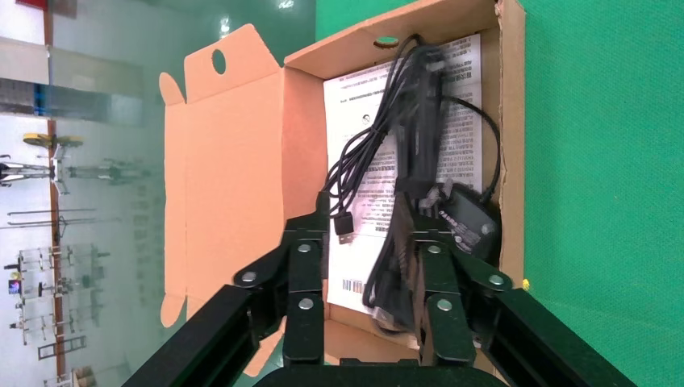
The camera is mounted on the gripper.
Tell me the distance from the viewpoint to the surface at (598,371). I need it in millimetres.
The camera is 76 millimetres from the surface at (598,371).
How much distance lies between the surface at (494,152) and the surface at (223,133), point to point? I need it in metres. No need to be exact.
Best guess: 0.25 metres.
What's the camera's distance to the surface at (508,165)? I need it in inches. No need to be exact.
About 7 inches.
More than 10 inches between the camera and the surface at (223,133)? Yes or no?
yes
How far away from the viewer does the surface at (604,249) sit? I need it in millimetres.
176 millimetres, roughly.
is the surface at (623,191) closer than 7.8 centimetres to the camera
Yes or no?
no
